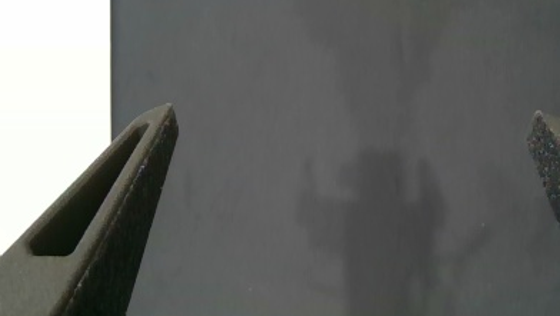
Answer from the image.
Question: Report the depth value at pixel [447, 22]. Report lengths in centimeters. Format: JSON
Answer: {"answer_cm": 40.6}

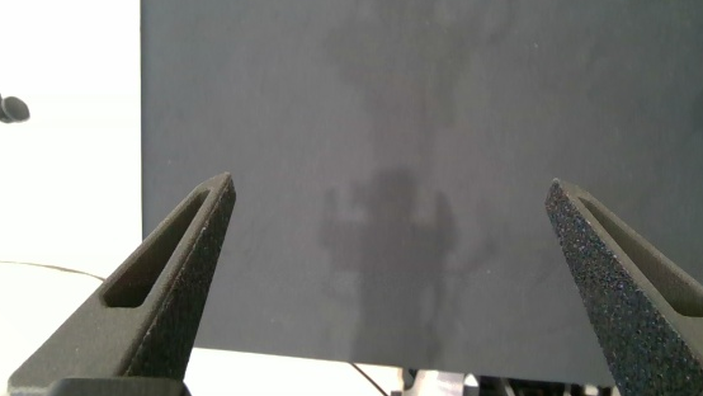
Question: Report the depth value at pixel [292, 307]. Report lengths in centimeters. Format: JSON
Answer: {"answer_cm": 42.7}

